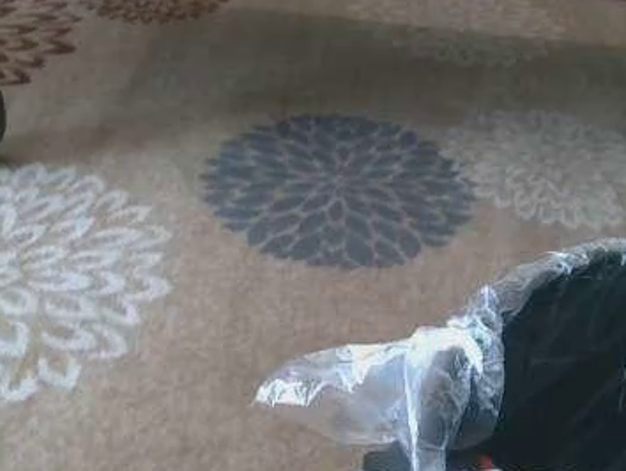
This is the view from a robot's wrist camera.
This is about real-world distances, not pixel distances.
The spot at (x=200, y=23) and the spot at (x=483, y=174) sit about 66.7 cm from each other.
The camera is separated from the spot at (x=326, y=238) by 89.6 cm.
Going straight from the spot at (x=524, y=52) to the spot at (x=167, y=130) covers 72.9 cm.
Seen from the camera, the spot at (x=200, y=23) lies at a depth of 139.5 cm.
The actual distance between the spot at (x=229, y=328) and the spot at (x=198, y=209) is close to 22.1 cm.
